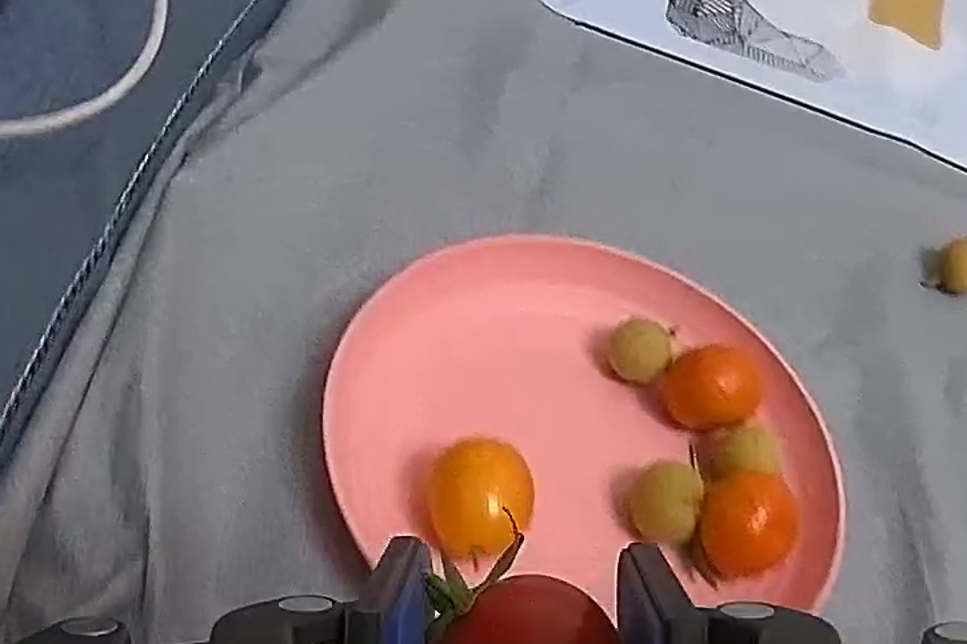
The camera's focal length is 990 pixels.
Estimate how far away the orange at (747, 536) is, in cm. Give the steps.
Physical size ≈ 3.7 cm
Endpoints: (747, 471), (747, 575)
Apparent size = 575 − 471 = 104 px
Distance from the camera = focal length × physical size ÷ apparent size = 990 × 3.7 ÷ 104 = 35.2 cm
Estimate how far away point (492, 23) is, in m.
0.53
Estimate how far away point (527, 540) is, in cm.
33.7
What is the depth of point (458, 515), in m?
0.31
